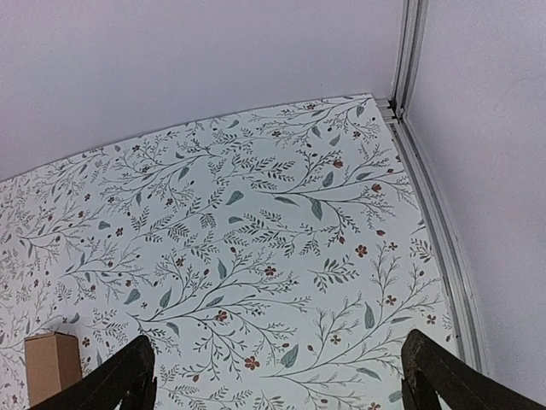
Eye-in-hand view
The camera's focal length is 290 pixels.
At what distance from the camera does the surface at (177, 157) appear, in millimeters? Estimated at 524 mm.
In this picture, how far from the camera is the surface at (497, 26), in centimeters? Looks like 20.8 cm.
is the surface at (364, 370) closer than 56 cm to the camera yes
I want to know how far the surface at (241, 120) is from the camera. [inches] It's 21.5 in away.
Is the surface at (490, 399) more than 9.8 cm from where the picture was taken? no
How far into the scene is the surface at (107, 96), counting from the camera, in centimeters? It's 48.5 cm away.
